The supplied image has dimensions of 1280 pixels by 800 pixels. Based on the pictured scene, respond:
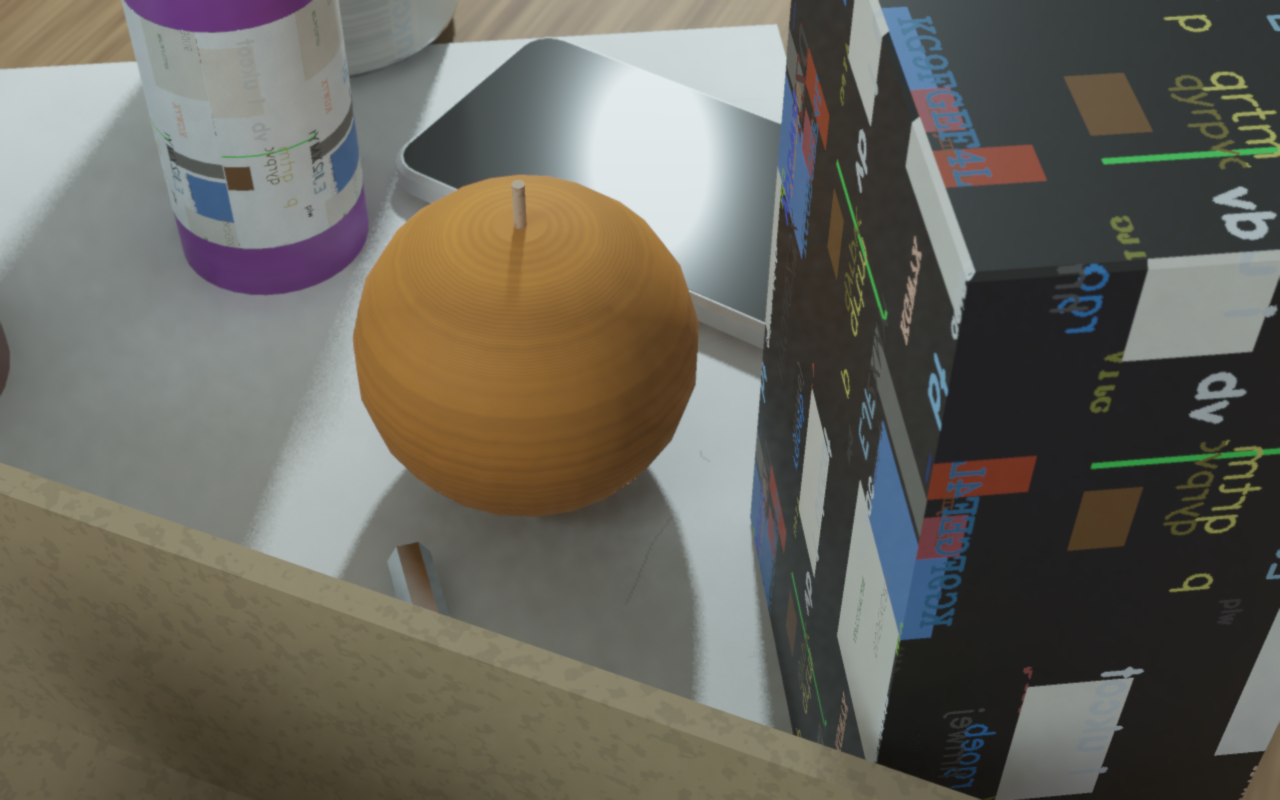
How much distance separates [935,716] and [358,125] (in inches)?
10.77

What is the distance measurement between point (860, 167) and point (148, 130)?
0.922 ft

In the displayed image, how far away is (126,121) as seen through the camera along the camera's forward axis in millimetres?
469

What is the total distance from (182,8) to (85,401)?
9.3 centimetres

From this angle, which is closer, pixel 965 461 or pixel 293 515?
pixel 965 461

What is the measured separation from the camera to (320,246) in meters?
0.418

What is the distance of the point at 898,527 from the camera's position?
9.15 inches

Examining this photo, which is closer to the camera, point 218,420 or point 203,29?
point 203,29

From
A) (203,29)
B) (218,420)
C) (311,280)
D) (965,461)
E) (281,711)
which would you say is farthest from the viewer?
(311,280)

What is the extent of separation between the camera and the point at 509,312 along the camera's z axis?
1.085 ft

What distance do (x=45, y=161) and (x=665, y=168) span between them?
0.162 metres

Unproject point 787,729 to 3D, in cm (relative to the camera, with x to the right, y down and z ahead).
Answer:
(2.8, 6.4, 33.9)

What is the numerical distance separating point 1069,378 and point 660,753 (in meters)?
0.090

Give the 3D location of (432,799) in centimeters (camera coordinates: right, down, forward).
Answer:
(-3.5, 6.7, 29.6)

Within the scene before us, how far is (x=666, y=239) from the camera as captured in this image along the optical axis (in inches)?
16.73

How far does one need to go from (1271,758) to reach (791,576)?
0.101m

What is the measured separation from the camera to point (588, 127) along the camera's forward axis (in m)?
0.455

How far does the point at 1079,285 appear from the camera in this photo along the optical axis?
0.628ft

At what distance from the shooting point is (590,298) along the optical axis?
334 mm

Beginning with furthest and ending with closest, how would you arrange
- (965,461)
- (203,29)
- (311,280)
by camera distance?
1. (311,280)
2. (203,29)
3. (965,461)

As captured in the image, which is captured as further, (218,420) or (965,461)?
(218,420)

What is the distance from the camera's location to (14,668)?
0.326m

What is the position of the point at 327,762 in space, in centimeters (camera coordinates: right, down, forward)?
(-5.4, 6.2, 30.2)
